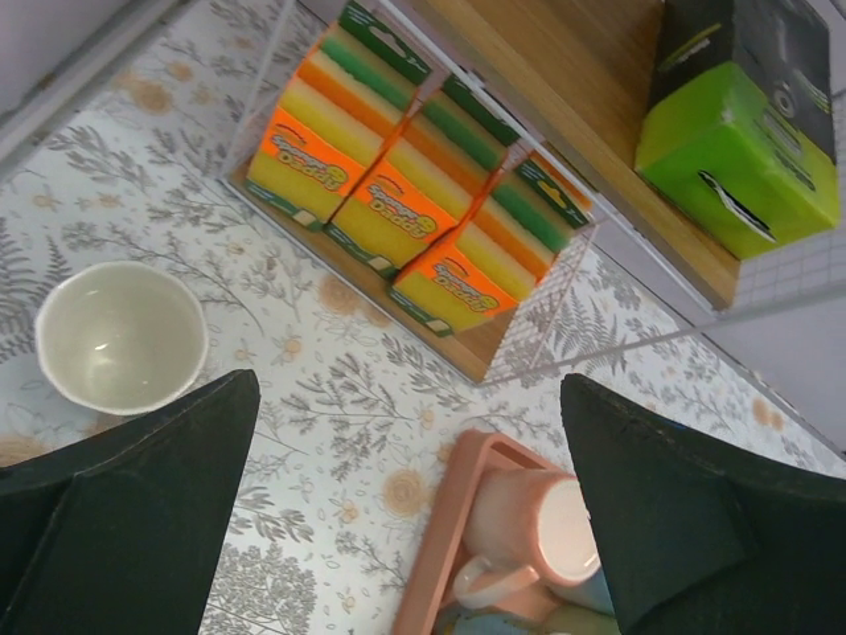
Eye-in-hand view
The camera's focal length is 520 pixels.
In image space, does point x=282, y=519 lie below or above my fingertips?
below
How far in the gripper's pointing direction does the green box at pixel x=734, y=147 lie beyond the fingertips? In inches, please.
5.7
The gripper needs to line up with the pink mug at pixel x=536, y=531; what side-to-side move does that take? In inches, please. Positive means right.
+3.6
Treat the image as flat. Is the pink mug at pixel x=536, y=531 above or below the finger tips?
below
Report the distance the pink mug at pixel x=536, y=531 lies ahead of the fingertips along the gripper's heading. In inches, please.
1.6
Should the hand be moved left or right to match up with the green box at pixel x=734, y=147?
right
